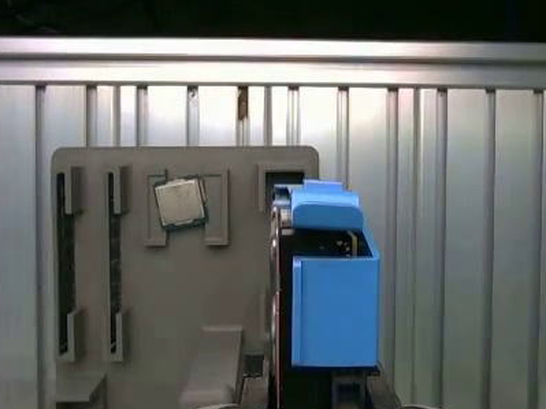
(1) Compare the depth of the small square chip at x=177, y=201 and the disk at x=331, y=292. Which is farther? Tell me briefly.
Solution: I'd go with the small square chip.
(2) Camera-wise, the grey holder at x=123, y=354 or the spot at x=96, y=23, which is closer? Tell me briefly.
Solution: The grey holder at x=123, y=354.
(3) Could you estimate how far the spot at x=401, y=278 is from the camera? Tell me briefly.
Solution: 44.0 centimeters.
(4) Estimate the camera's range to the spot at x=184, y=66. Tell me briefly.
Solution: 42.5 centimeters.
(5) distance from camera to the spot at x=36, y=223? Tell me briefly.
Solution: Roughly 43.5 centimeters from the viewpoint.
